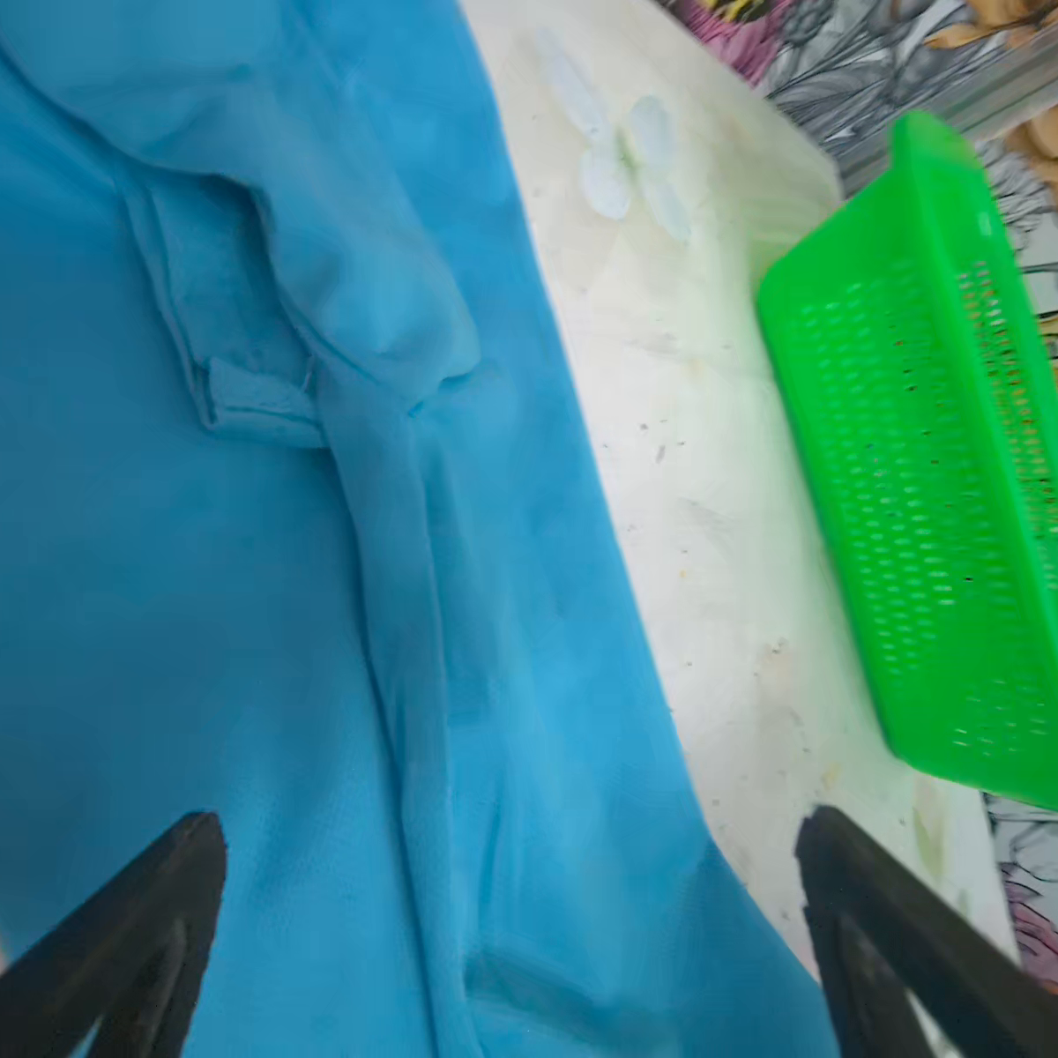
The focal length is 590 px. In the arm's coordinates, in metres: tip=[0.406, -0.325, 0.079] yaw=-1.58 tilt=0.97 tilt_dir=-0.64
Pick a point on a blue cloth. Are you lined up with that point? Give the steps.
Blue cloth: pixel (239, 549)
Going straight down, the gripper lands at: (343, 793)
Error right in the picture ≈ -0.030 m
Error up in the picture ≈ 0.053 m
Picture right, in the arm's axes = (cos(yaw), sin(yaw)) = (cos(-1.58), sin(-1.58)) = (-0.009, -1.000)
Picture up, in the arm's axes = (-sin(yaw), cos(yaw)) = (1.000, -0.009)
Move = error right × picture right + error up × picture up = -0.030 × (-0.009, -1.000) + 0.053 × (1.000, -0.009) = (0.053, 0.030) m
New position = tip + move = (0.406, -0.325) + (0.053, 0.030) = (0.459, -0.295) m
Length of the move = √(0.053² + 0.030²) = 0.061 m
Lined up (within 0.02 m)? 0.061 ≥ 0.02, so no
